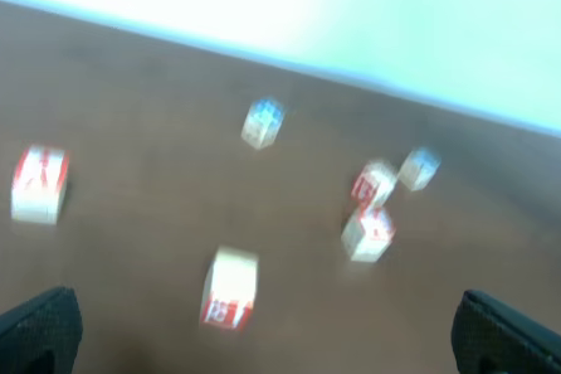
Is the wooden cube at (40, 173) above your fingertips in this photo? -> Yes.
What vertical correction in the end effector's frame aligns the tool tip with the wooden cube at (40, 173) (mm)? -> 56 mm down.
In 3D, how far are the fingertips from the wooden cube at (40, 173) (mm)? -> Approx. 243 mm.
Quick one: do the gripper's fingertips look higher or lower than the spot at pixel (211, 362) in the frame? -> Higher.
